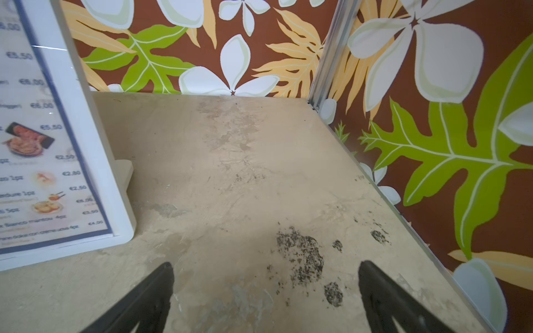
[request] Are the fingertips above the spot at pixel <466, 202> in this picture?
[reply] no
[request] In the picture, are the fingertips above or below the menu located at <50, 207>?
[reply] below
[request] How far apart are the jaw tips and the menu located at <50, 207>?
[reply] 17.1 centimetres
